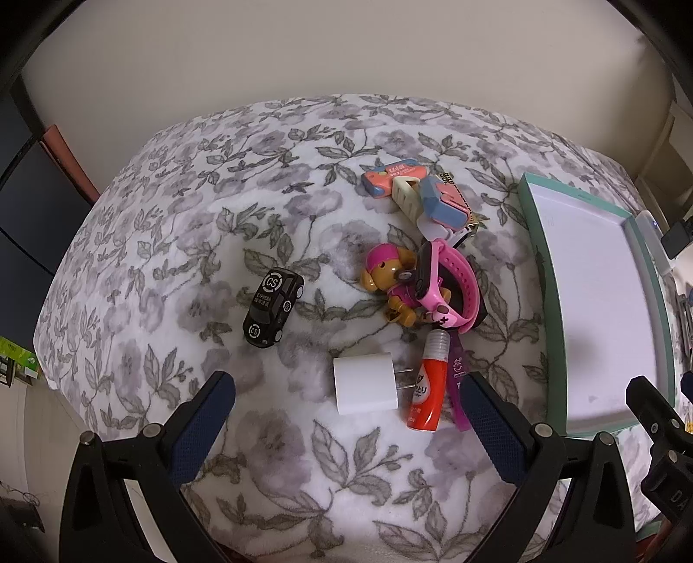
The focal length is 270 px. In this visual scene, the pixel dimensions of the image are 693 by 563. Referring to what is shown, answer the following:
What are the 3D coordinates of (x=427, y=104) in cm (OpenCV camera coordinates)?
(15.1, -35.7, 38.0)

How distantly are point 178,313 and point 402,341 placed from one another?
0.751ft

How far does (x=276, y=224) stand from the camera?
28.0 cm

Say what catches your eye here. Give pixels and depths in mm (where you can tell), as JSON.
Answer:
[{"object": "toy dog", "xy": [390, 277], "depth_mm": 202}, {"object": "orange-and-blue case", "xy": [442, 202], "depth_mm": 188}, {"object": "orange glue tube", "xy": [428, 390], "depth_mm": 170}, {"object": "white charger plug", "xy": [366, 383], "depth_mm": 174}, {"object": "purple pen", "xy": [458, 381]}, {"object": "black toy car", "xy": [273, 308], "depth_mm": 211}]

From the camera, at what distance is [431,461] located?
0.546 ft

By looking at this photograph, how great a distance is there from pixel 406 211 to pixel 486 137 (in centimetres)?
24.0

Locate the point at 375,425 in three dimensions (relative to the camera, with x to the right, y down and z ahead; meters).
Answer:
(0.023, 0.097, 0.185)

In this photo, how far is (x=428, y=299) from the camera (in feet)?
0.53

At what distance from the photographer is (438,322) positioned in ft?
0.53

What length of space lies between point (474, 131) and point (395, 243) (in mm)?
285

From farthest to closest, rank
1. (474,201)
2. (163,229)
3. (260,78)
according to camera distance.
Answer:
(260,78)
(163,229)
(474,201)

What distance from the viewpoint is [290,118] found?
1.308ft

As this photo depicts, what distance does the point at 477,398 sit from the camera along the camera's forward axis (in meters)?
0.09

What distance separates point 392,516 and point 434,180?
0.29m

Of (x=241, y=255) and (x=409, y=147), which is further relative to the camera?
(x=409, y=147)

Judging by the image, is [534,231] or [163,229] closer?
[534,231]

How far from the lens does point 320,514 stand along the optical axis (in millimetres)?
155

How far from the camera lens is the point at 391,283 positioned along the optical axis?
0.667ft
